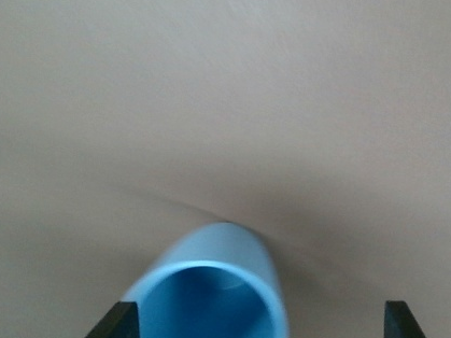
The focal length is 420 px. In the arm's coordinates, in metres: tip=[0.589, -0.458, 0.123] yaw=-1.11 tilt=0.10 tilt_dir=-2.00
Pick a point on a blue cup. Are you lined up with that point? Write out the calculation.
Blue cup: pixel (210, 300)
Spot straight below the gripper: (262, 208)
Error right in the picture ≈ -0.038 m
Error up in the picture ≈ -0.060 m
Picture right, in the arm's axes = (cos(yaw), sin(yaw)) = (cos(-1.11), sin(-1.11)) = (0.445, -0.896)
Picture up, in the arm's axes = (-sin(yaw), cos(yaw)) = (0.896, 0.445)
Move = error right * picture right + error up * picture up = -0.038 * (0.445, -0.896) + (-0.060) * (0.896, 0.445) = (-0.071, 0.007) m
New position = tip + move = (0.589, -0.458) + (-0.071, 0.007) = (0.518, -0.451) m
Length of the move = sqrt((-0.071)^2 + 0.007^2) = 0.071 m
Lined up (within 0.02 m)? 0.071 >= 0.02, so no
